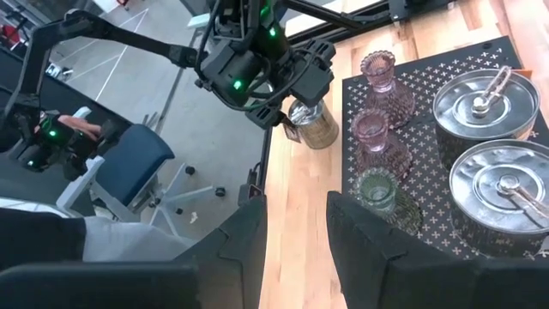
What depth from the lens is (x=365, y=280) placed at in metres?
0.071

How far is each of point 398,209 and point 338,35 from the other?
0.557m

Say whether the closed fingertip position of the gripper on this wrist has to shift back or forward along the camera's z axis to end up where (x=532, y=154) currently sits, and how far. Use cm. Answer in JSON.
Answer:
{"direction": "forward", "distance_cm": 10.2}

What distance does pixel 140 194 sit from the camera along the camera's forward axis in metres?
1.387

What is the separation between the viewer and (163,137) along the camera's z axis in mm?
2506

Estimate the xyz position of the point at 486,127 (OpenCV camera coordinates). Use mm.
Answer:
(187, -25, 238)

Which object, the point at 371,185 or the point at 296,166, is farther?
the point at 296,166

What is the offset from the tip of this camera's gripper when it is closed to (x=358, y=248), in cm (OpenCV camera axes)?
(1.3, 0.6, -3.5)

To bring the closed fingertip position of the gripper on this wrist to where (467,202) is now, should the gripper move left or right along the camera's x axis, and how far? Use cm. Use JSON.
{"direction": "right", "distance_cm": 14.5}

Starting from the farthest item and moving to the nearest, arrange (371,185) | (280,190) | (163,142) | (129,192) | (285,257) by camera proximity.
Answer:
(163,142) → (129,192) → (280,190) → (285,257) → (371,185)

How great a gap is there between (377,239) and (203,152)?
2.118 m

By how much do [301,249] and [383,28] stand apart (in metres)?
0.545

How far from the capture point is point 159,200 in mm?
1793

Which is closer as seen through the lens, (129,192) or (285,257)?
(285,257)

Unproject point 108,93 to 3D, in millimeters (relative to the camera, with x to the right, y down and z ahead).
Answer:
(-2228, -866, 3762)

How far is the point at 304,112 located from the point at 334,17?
1.043 ft

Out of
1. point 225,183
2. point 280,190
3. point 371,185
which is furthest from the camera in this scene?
point 225,183

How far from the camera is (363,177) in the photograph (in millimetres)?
266

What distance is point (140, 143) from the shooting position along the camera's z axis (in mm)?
1491

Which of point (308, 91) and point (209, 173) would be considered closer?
point (308, 91)

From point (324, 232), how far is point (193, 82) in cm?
257.4

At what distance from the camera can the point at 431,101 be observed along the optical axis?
36.6 centimetres

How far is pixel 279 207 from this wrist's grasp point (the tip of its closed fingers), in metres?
0.463

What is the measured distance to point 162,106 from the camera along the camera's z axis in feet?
9.169

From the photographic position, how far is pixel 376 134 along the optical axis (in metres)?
0.288

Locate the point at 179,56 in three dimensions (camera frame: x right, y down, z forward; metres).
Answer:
(-0.263, -0.287, 0.790)

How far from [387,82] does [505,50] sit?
0.163m
